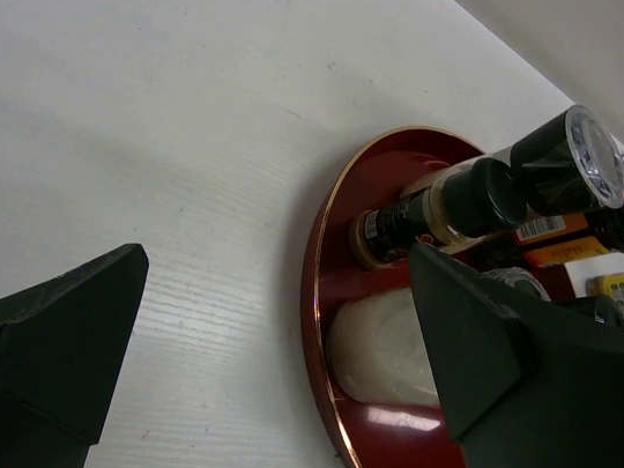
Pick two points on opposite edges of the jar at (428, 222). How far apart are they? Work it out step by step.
Actual size ≈ 10.6 cm
Opposite edges: (354, 254), (515, 186)
Size in the image = √((515 - 354)² + (254 - 186)²) = 175 px
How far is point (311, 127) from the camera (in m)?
0.32
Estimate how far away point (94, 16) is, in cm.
25.4
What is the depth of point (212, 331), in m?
0.23
